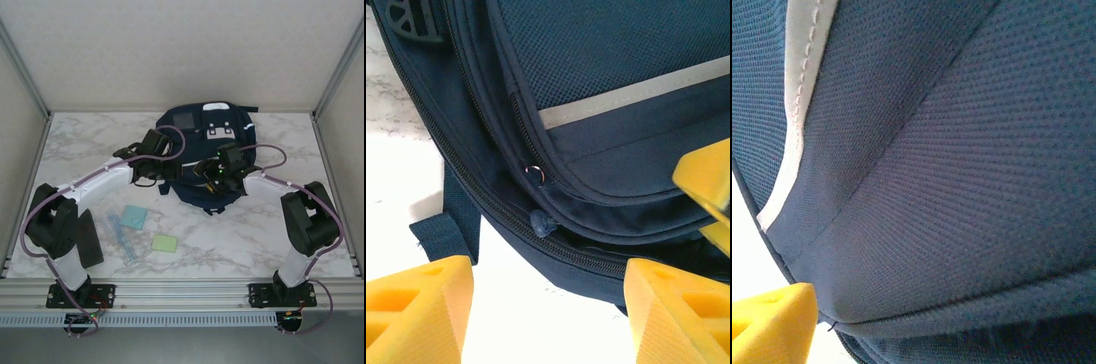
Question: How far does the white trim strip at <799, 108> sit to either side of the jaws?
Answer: 0.03 meters left

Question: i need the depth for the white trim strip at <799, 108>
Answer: ~0.09 meters

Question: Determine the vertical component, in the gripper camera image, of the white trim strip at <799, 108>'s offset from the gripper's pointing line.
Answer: 0.05 meters up

